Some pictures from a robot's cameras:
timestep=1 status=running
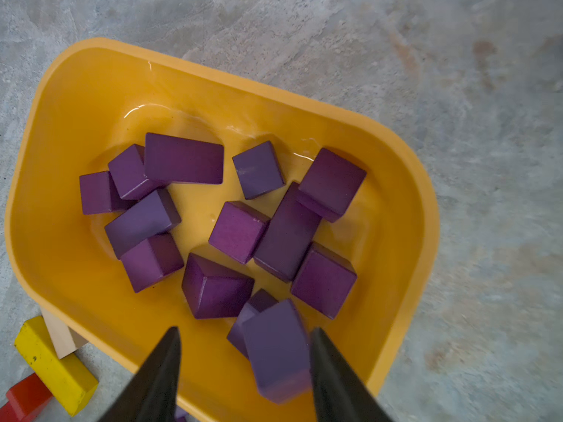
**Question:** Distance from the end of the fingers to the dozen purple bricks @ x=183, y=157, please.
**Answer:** 11.0 centimetres

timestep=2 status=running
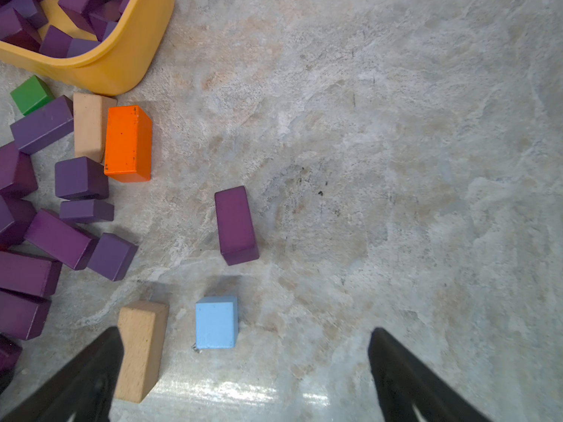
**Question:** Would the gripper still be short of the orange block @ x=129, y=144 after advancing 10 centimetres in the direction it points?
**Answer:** yep

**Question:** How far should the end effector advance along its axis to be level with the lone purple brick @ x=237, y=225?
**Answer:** 13.5 centimetres

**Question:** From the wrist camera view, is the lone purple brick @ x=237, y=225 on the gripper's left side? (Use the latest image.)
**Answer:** yep

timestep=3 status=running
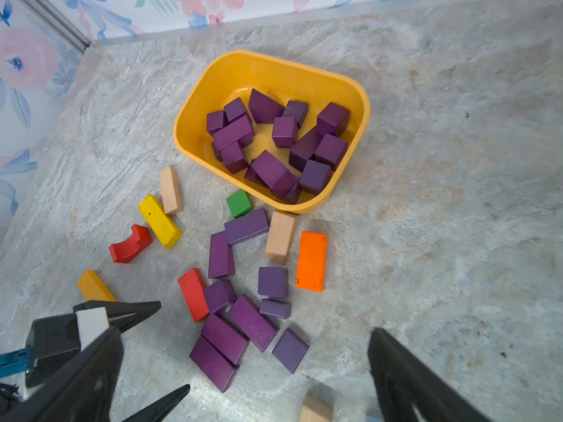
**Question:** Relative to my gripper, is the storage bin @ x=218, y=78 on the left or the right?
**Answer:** left

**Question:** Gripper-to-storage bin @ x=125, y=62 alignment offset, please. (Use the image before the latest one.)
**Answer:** 12.0 centimetres to the left; 8.8 centimetres up

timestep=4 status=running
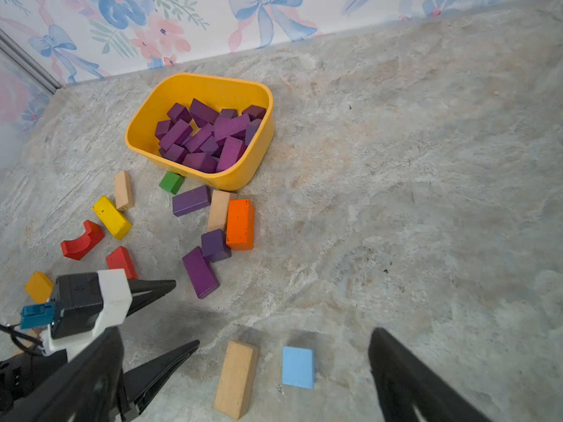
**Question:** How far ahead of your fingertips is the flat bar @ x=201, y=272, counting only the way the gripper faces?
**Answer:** 21.4 centimetres

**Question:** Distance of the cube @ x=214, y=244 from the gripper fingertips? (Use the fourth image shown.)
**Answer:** 26.3 centimetres

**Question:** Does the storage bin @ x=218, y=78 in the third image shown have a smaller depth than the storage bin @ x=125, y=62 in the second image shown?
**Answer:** nope

